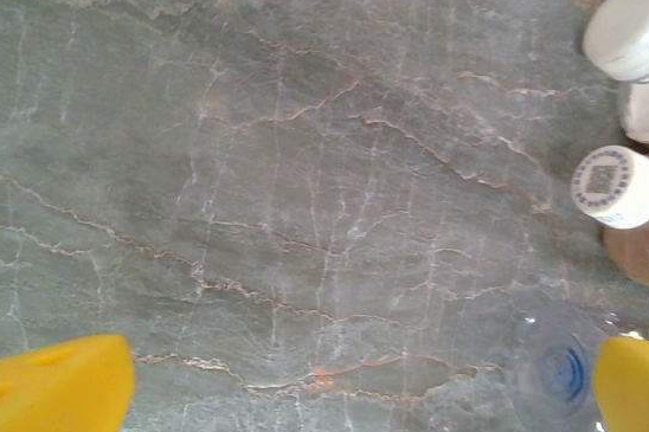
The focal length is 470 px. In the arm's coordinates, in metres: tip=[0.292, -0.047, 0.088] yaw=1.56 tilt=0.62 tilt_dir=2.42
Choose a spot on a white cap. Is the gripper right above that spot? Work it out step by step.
White cap: at (642, 25)
Where the gripper would land: (271, 286)
Offset right in the picture ≈ 0.142 m
Offset up in the picture ≈ 0.098 m
Picture right, in the arm's axes = (cos(yaw), sin(yaw)) = (cos(1.56), sin(1.56)) = (0.011, 1.000)
Picture up, in the arm's axes = (-sin(yaw), cos(yaw)) = (-1.000, 0.011)
Move = offset right * picture right + offset up * picture up = 0.142 * (0.011, 1.000) + 0.098 * (-1.000, 0.011) = (-0.096, 0.143) m
Goal = tip + move = (0.292, -0.047) + (-0.096, 0.143) = (0.196, 0.096) m
Distance to move = sqrt((-0.096)^2 + 0.143^2) = 0.172 m
Lined up (within 0.02 m)? 0.172 >= 0.02, so no
